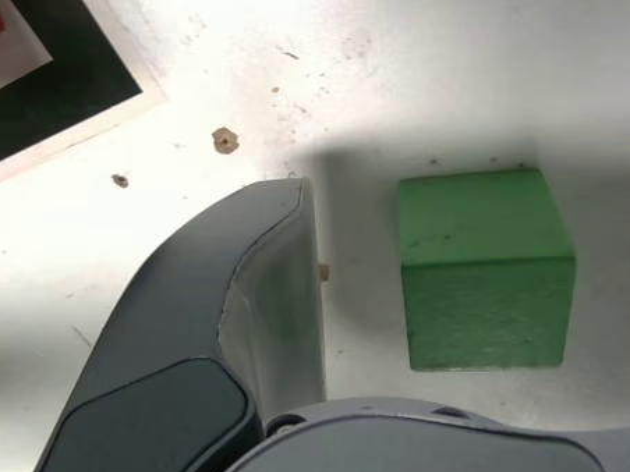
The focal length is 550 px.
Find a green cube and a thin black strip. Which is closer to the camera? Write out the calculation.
Green cube: at (488, 268), depth ≈ 12.3 cm
Thin black strip: at (85, 80), depth ≈ 15.3 cm
Comparison: 12.3 < 15.3
Closer: green cube
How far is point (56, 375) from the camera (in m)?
0.238
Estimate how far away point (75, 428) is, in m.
0.068
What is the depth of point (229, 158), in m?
0.163
